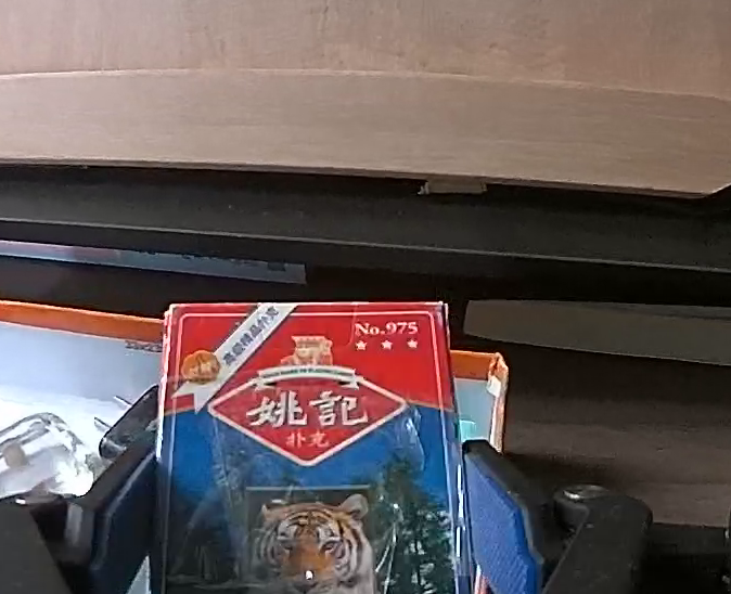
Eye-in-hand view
Need the closer of point (366, 103) and point (331, 352) to the camera. Tell me briefly.
Point (331, 352) is in front.
Need depth of point (525, 298) from the camera. (Unit: millimeters) Tell me briefly.
I'd estimate 300 millimeters.
Find the distance between point (682, 423) and point (186, 128). (Unit: millimeters) Tell me briefly.
~216 millimeters
